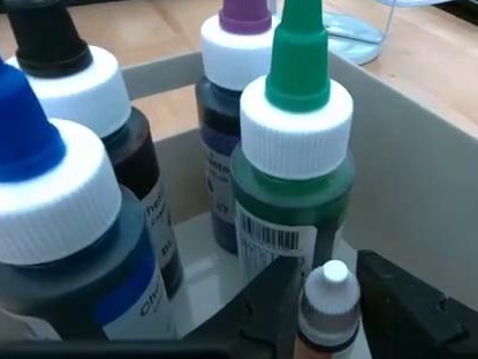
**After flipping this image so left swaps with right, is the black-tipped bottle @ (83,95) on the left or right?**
right

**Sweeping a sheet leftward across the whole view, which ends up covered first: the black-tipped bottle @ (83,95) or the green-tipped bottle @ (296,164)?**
the green-tipped bottle

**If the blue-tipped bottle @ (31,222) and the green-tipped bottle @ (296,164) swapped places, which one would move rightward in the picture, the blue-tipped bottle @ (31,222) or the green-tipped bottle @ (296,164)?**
the blue-tipped bottle

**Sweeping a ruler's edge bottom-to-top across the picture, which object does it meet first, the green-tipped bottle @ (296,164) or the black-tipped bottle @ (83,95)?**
the green-tipped bottle

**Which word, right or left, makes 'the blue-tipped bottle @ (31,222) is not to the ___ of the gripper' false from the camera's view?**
left

